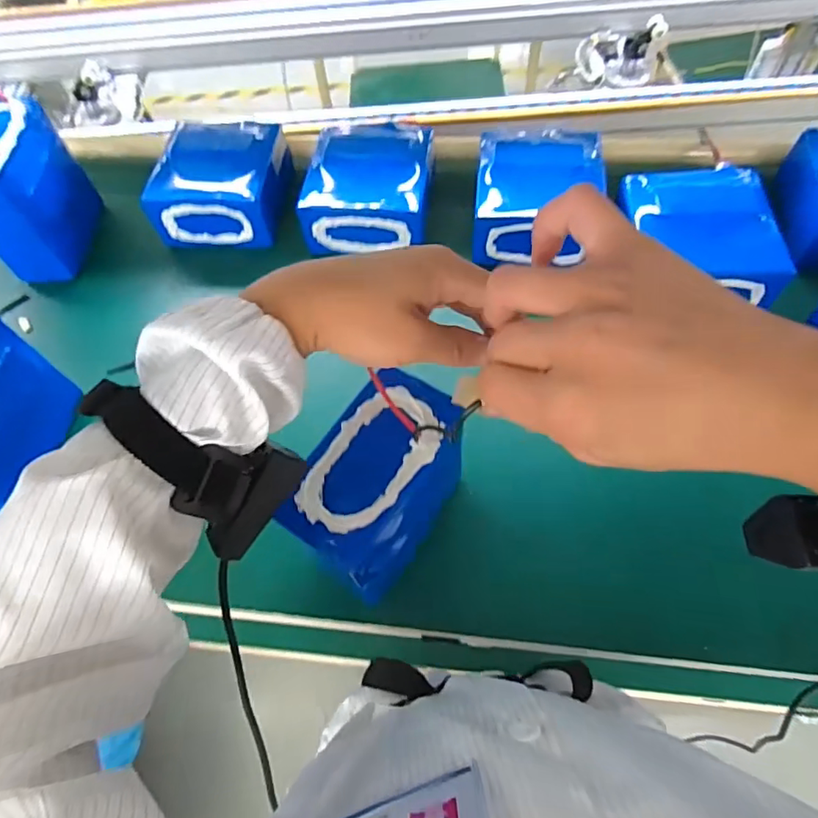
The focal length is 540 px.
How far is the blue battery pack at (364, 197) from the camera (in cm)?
65.7
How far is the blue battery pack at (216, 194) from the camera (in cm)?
68.7
